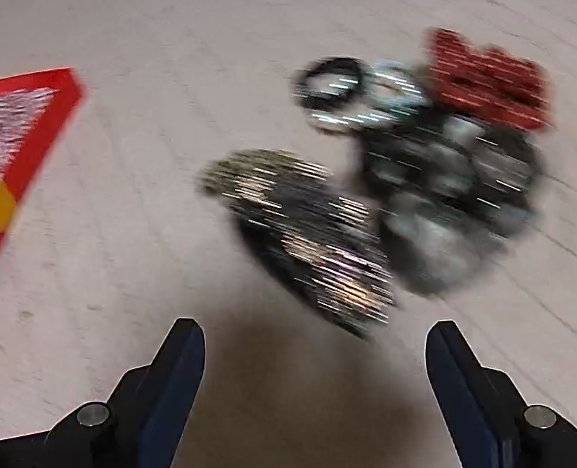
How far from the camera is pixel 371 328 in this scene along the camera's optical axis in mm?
202

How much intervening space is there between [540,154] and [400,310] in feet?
0.450

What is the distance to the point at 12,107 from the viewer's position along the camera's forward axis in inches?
11.94

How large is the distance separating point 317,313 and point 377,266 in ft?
0.122

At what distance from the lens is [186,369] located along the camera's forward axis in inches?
3.81

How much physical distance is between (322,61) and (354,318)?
0.197 metres

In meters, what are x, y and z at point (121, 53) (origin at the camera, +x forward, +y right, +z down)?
(0.376, -0.161, -0.169)

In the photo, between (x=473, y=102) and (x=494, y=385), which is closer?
(x=494, y=385)

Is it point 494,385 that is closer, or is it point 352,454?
point 494,385

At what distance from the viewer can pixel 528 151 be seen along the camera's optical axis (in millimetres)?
190

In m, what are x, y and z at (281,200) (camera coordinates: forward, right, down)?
(0.192, -0.003, -0.014)

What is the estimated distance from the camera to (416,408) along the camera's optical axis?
17.7cm

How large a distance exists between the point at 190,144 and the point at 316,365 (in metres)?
0.172

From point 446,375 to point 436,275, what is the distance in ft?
0.326

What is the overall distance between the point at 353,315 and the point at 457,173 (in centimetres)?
8.1

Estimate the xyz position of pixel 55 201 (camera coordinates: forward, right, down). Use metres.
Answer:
(0.282, -0.165, -0.021)

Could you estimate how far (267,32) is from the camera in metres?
0.353

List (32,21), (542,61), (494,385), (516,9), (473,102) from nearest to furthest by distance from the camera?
(494,385) → (473,102) → (542,61) → (516,9) → (32,21)

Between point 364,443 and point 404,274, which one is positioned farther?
point 404,274

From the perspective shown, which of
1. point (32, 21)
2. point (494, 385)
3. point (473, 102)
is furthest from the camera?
point (32, 21)

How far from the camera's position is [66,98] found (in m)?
0.321

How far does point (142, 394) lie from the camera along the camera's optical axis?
8.2 centimetres

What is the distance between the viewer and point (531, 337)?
7.19 inches
